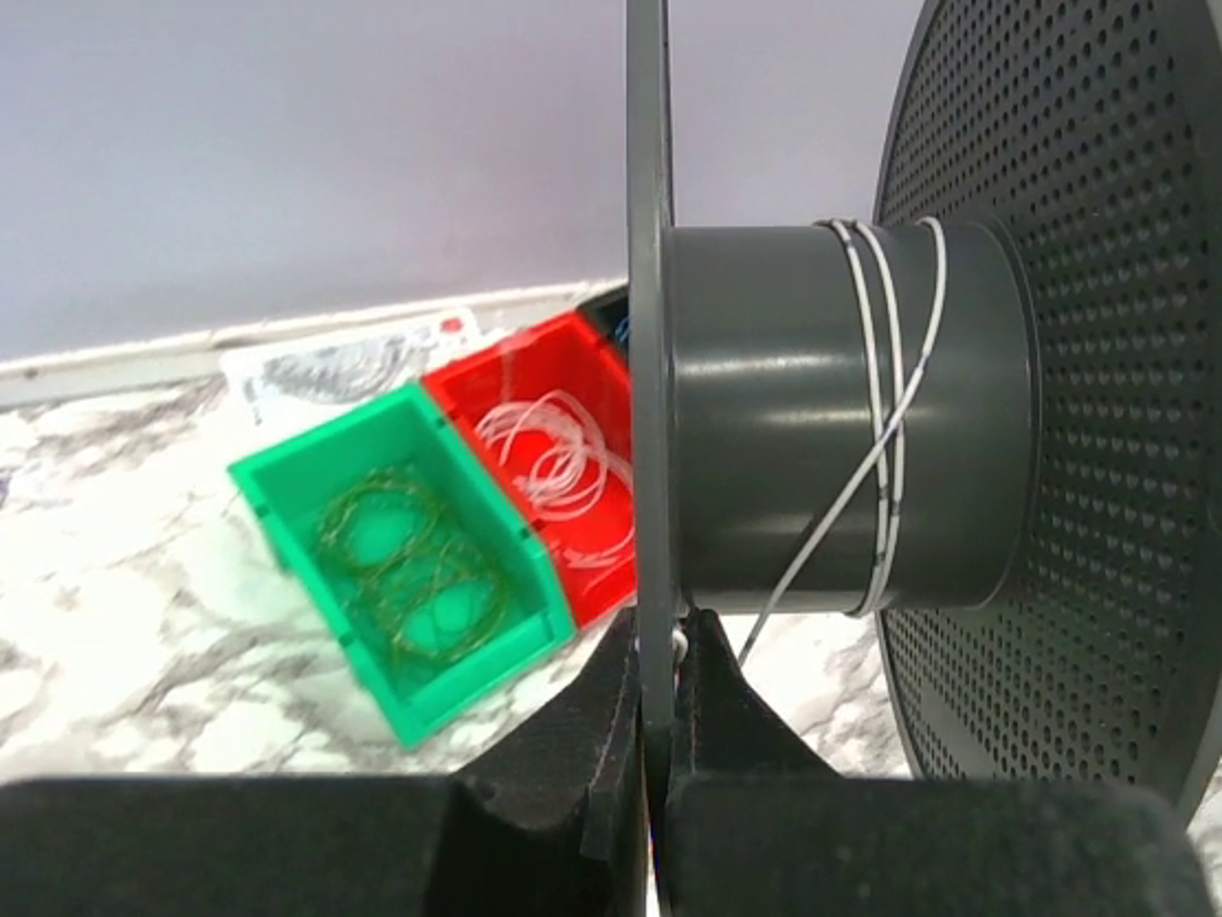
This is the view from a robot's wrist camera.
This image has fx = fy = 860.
(1) If a grasp were aimed at the exact centre of this view, on which side of the green plastic bin at pixel (x=330, y=608) would the gripper close, left or right?
(a) left (b) right
Solution: (b)
(2) Is the green plastic bin at pixel (x=330, y=608) closer to the image's left edge than to its right edge?
(a) yes (b) no
Solution: (a)
(3) After turning this image 90 degrees to the left, is the dark grey perforated plastic spool in the top or bottom half?
(a) top (b) bottom
Solution: (a)
